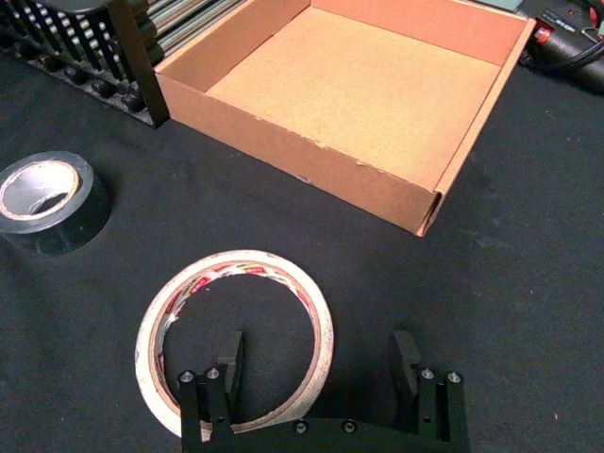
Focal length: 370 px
From the camera's point of view, is the spot at pixel column 365, row 254 or the spot at pixel column 410, row 114 farther away? Reply in plain English. -> Looking at the spot at pixel column 410, row 114 and the spot at pixel column 365, row 254, the one further back is the spot at pixel column 410, row 114.
From the camera's point of view, is the spot at pixel column 41, row 244 or the spot at pixel column 140, row 80 farther away? Reply in plain English. -> Looking at the spot at pixel column 140, row 80 and the spot at pixel column 41, row 244, the one further back is the spot at pixel column 140, row 80.
From the camera's point of view, is the spot at pixel column 259, row 390 or the spot at pixel column 518, row 193 farther away? Reply in plain English. -> Looking at the spot at pixel column 518, row 193 and the spot at pixel column 259, row 390, the one further back is the spot at pixel column 518, row 193.
What's the as-the-crow-flies distance from the spot at pixel column 365, row 254 to the spot at pixel column 518, row 193 (centimeters)? Reply in plain English. -> The segment joining the spot at pixel column 365, row 254 and the spot at pixel column 518, row 193 has a length of 11.0 cm.
How far does the camera sit from the spot at pixel column 396, row 235 (centimeters)? Reply in plain English. -> The camera depth at the spot at pixel column 396, row 235 is 21.6 cm.
